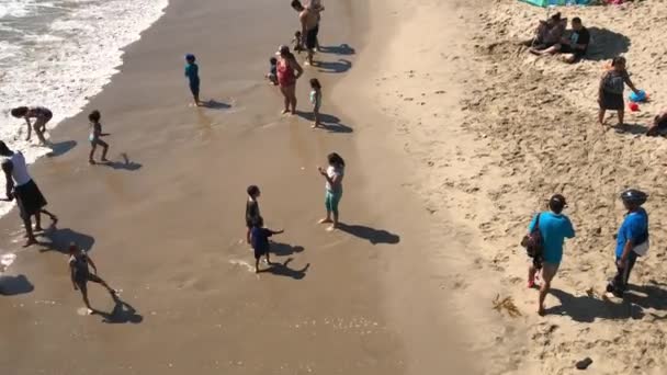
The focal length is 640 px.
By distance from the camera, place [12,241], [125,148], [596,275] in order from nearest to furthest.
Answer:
1. [596,275]
2. [12,241]
3. [125,148]

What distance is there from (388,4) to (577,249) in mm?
12843

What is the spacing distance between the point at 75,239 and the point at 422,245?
5.60m

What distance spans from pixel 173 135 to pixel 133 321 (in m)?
5.56

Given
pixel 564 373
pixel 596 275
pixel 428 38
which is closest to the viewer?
pixel 564 373

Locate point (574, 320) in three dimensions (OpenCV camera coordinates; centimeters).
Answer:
(302, 167, 798)

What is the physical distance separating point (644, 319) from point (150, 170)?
8.66 m

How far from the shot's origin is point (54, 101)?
1528 centimetres

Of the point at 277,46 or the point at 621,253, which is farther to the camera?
the point at 277,46

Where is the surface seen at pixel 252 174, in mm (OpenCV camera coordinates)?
(-1480, -232, 11688)

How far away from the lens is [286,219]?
1043cm

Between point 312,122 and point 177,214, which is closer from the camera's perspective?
point 177,214

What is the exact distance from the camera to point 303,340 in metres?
8.10

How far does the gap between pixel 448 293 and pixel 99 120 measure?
7.95 m

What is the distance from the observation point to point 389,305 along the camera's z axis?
28.3 ft

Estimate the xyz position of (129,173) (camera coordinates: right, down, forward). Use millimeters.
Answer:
(-3847, -259, 12039)

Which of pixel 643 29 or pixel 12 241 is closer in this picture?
pixel 12 241

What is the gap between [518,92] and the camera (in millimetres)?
13578

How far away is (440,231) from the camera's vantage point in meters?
9.91

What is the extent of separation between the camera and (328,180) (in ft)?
31.7

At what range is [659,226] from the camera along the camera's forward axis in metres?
9.31

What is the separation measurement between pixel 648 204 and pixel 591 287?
2.21 meters

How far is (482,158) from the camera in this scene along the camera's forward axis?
1150cm
